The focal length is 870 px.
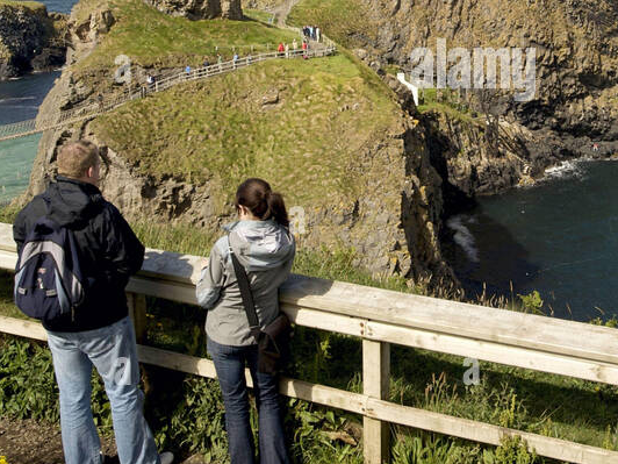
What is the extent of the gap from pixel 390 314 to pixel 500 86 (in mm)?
50335

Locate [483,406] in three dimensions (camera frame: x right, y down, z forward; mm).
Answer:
(1377, 1362, 6864)

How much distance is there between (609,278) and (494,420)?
31629 millimetres

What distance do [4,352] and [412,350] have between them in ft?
11.7

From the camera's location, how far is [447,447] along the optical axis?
6599 mm

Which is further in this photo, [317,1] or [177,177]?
[317,1]

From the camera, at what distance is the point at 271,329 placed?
6.44 metres

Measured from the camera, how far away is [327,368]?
7.46m

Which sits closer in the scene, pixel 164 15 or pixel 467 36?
pixel 164 15

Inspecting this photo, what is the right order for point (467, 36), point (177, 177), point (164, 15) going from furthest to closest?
1. point (467, 36)
2. point (164, 15)
3. point (177, 177)

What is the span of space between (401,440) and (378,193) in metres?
24.8

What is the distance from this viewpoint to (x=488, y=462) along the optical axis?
20.6 ft

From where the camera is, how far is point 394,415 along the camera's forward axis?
20.8ft

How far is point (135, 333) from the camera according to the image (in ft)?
24.4

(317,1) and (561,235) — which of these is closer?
(561,235)

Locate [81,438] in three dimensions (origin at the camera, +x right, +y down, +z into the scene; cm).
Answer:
(-162, 149, 706)

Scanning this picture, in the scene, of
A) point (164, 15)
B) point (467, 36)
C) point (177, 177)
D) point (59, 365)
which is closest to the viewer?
point (59, 365)

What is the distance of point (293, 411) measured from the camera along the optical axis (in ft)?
23.4

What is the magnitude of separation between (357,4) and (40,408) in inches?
2065

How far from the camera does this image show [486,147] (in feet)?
161

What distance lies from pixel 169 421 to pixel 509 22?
51938 millimetres

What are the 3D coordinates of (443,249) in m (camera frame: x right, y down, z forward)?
(6.27, 0.83, 40.48)

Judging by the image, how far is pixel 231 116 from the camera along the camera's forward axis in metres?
34.2
